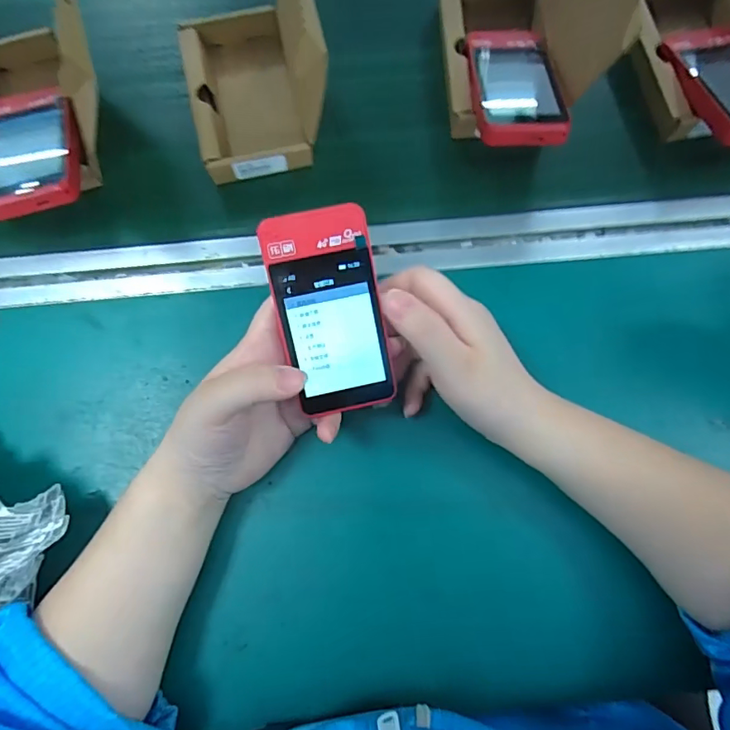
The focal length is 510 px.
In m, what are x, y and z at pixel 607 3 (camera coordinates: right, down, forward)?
(0.165, -0.245, 0.347)

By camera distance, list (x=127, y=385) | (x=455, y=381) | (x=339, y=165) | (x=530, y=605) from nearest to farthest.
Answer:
1. (x=455, y=381)
2. (x=530, y=605)
3. (x=127, y=385)
4. (x=339, y=165)

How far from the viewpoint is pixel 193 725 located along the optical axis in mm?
323

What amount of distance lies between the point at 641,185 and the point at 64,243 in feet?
1.595

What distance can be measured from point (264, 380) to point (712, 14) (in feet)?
1.812

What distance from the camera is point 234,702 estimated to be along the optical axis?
0.329 meters

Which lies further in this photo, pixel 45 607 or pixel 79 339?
pixel 79 339

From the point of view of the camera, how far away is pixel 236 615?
13.33 inches

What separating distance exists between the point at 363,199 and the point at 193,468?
0.819ft

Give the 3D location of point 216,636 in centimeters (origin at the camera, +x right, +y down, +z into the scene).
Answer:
(-9.7, 17.8, 33.4)

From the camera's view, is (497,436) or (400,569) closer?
(497,436)

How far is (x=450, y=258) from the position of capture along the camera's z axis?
0.405 metres

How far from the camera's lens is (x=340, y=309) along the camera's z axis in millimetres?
303

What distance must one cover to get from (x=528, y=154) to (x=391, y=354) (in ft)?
0.768

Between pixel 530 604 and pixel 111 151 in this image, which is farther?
pixel 111 151

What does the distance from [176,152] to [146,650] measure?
371 mm

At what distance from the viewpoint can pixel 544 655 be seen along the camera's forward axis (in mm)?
335

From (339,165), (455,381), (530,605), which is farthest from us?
(339,165)

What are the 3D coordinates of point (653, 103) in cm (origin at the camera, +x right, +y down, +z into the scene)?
(24.4, -22.2, 43.2)

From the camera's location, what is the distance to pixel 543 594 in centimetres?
33.9

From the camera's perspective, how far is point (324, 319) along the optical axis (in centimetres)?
30.3

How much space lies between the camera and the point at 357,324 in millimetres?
306

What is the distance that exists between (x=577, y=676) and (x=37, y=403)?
419 mm
